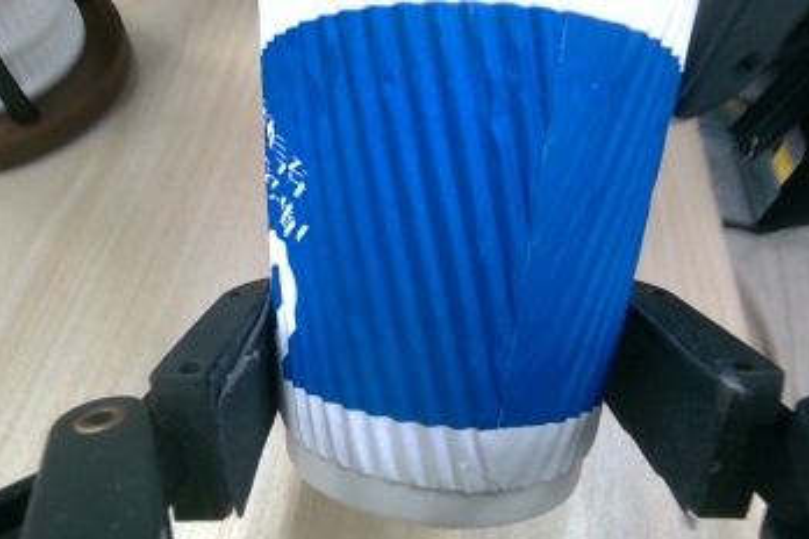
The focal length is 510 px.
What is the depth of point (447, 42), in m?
0.053
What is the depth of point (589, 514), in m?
0.131
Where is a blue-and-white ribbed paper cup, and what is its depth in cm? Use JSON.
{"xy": [466, 117], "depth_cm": 5.5}
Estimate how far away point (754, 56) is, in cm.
8.3
